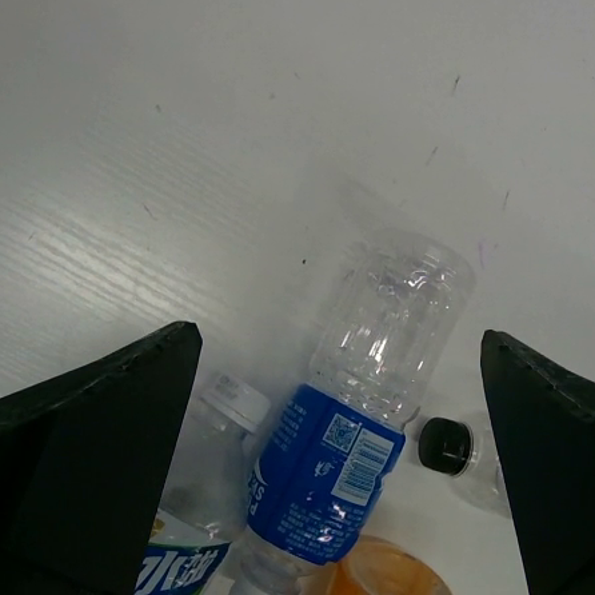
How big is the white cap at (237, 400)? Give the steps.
Actual size ≈ 3.1 cm
Opposite edges: (209, 381), (263, 418)
Size in pixels = √((263 - 209)² + (418 - 381)²) = 65 px
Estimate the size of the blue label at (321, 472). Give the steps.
Actual size ≈ 6.8 cm
Opposite edges: (282, 549), (353, 411)
Size in pixels = √((353 - 282)² + (549 - 411)²) = 155 px
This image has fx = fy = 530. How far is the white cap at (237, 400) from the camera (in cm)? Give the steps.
Distance from the camera = focal length · actual size / size in pixels = 530 · 3.1 / 65 = 25.3 cm
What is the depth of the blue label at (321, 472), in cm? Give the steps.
Distance from the camera = focal length · actual size / size in pixels = 530 · 6.8 / 155 = 23.3 cm
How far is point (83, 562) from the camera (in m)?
0.091
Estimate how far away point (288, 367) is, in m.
0.296
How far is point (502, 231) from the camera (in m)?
0.362
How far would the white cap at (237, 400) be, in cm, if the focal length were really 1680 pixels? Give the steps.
Distance from the camera = focal length · actual size / size in pixels = 1680 · 3.1 / 65 = 80.1 cm
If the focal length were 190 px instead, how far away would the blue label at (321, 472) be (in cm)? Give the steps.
Distance from the camera = focal length · actual size / size in pixels = 190 · 6.8 / 155 = 8.3 cm
